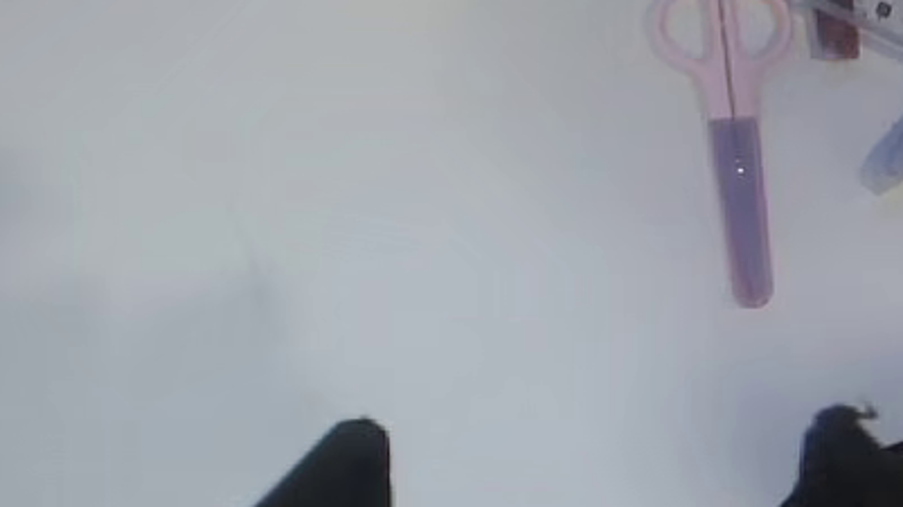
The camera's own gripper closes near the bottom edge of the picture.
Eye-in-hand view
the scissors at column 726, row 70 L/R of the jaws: right
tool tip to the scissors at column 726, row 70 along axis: 12 inches
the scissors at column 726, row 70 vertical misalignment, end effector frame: 1 inch down
